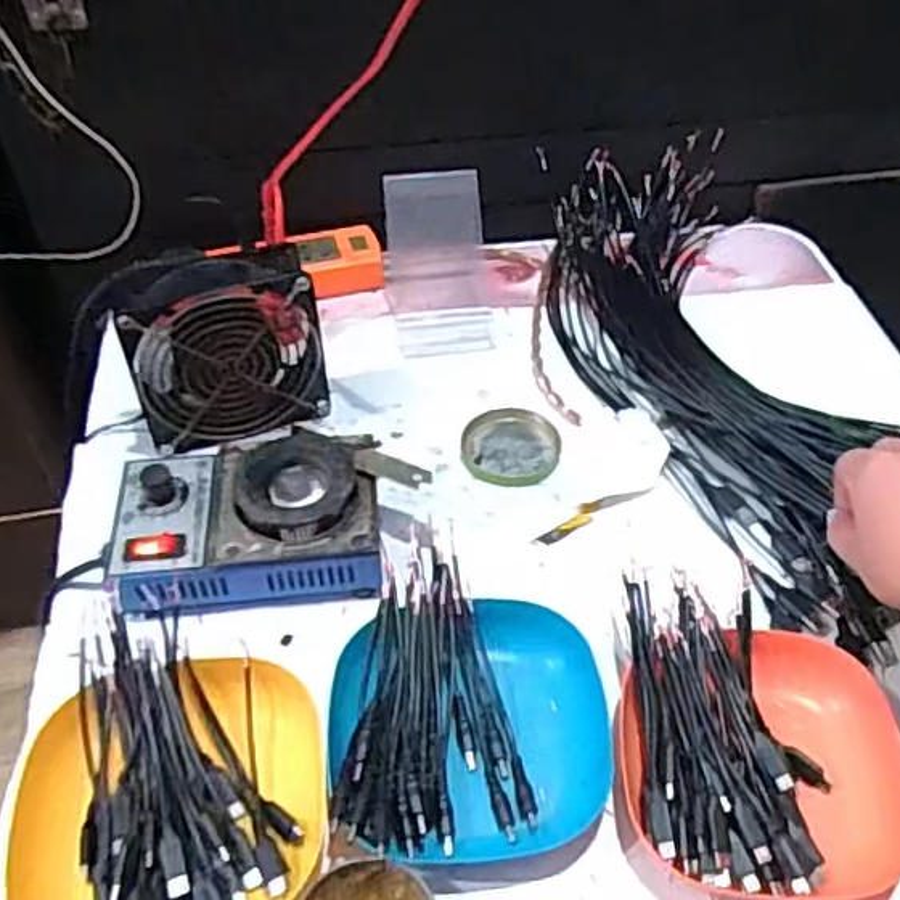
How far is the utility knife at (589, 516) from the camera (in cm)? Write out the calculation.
Opposite edges: (542, 544), (647, 487)
Actual size across the view ≈ 7.6 cm
Size in pixels = √((647 − 542)² + (544 − 487)²) = 119 px
Focal length ≈ 950 px
Distance from the camera = focal length × actual size / size in pixels = 950 × 7.6 / 119 = 60.7 cm
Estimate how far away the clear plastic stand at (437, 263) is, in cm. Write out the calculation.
Opposite edges: (423, 172), (443, 355)
Actual size across the view ≈ 14.0 cm
Size in pixels = √((443 − 423)² + (355 − 172)²) = 184 px
Distance from the camera = focal length × actual size / size in pixels = 950 × 14.0 / 184 = 72.3 cm
